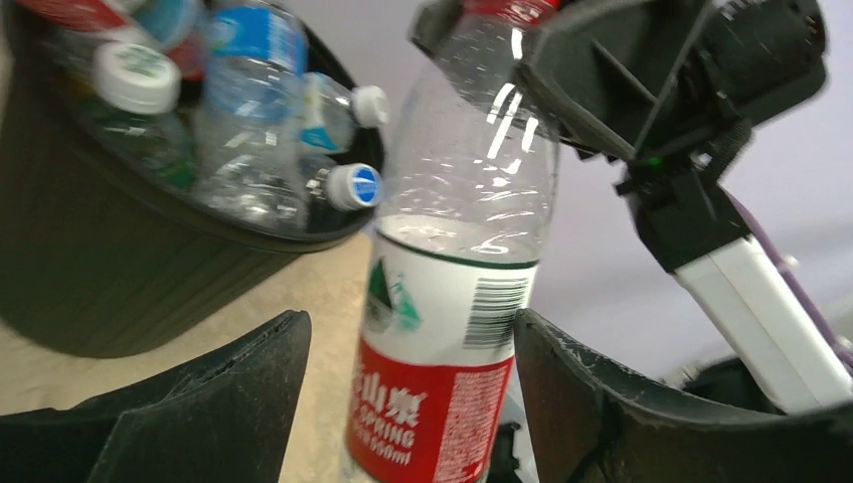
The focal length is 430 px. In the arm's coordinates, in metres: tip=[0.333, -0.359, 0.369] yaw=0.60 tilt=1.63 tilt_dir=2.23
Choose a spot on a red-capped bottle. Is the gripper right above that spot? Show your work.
Red-capped bottle: at (463, 211)
Where the gripper would land: (411, 316)
Error right in the picture ~ -0.010 m (as if seen from straight overhead; perspective puts the point's pixel right of the landing spot)
Error up in the picture ~ 0.017 m
Picture right, in the arm's axes = (cos(yaw), sin(yaw)) = (cos(0.60), sin(0.60)) = (0.825, 0.565)
Picture up, in the arm's axes = (-sin(yaw), cos(yaw)) = (-0.565, 0.825)
Move = error right * picture right + error up * picture up = -0.010 * (0.825, 0.565) + 0.017 * (-0.565, 0.825) = (-0.018, 0.008) m
Goal = tip + move = (0.333, -0.359) + (-0.018, 0.008) = (0.315, -0.351) m
Length of the move = sqrt((-0.018)**2 + 0.008**2) = 0.01970 m
Lined up (within 0.02 m)? 0.01970 < 0.02, so yes
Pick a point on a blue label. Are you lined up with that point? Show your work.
Blue label: at (365, 178)
Where the gripper would land: (411, 316)
Error right in the picture ~ 0.009 m (as if seen from straight overhead; perspective puts the point's pixel left of the landing spot)
Error up in the picture ~ 0.157 m
Picture right, in the arm's axes = (cos(yaw), sin(yaw)) = (cos(0.60), sin(0.60)) = (0.825, 0.565)
Picture up, in the arm's axes = (-sin(yaw), cos(yaw)) = (-0.565, 0.825)
Move = error right * picture right + error up * picture up = 0.009 * (0.825, 0.565) + 0.157 * (-0.565, 0.825) = (-0.081, 0.135) m
Goal = tip + move = (0.333, -0.359) + (-0.081, 0.135) = (0.252, -0.224) m
Length of the move = sqrt((-0.081)**2 + 0.135**2) = 0.157 m
Lined up (within 0.02 m)? 0.157 >= 0.02, so no
